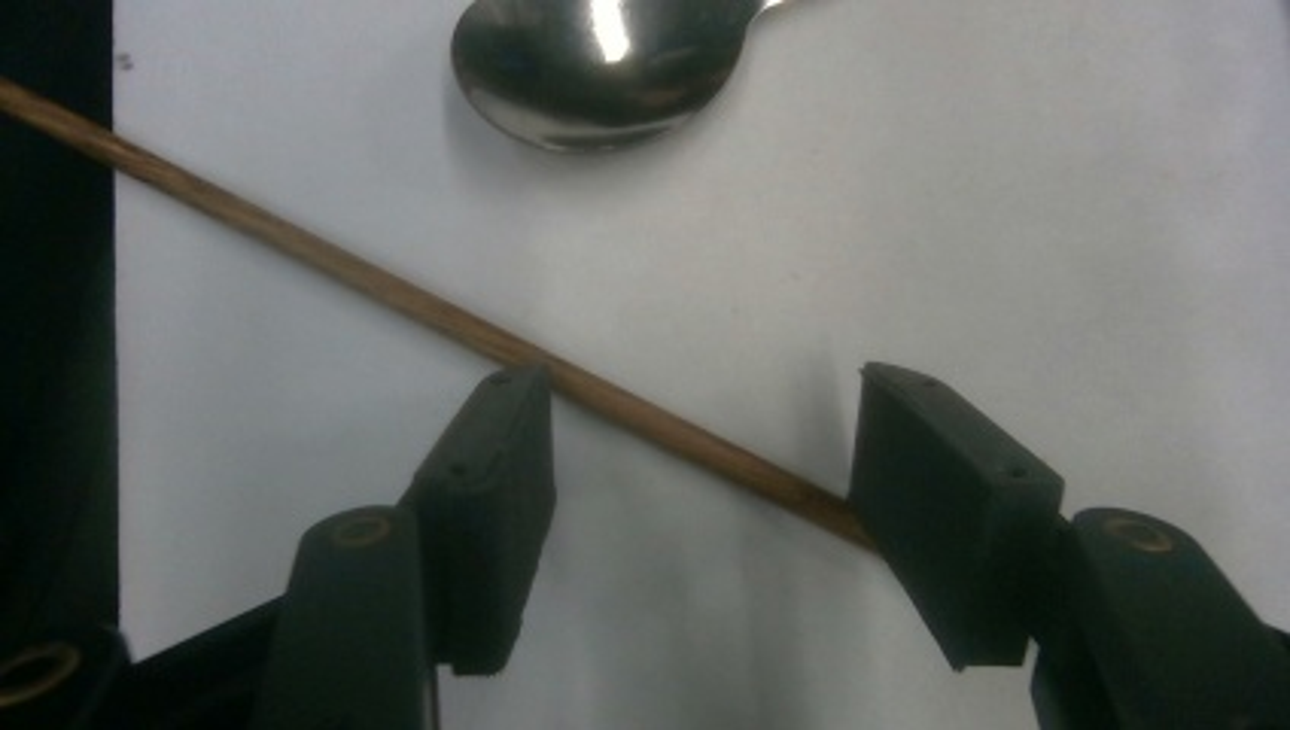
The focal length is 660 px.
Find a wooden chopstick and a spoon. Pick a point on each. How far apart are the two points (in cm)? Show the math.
Wooden chopstick: at (655, 424), depth: about 11.2 cm
Spoon: at (588, 74), depth: about 10.2 cm
Gap across the image: about 5.6 cm
Depth gap = 11.2 - 10.2 = 1.0 cm
Distance = sqrt(gap across the image^2 + depth gap^2) = sqrt(5.6^2 + 1.0^2) = 5.7 cm
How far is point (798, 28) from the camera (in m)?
0.122
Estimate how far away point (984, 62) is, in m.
0.124
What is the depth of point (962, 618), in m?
0.069
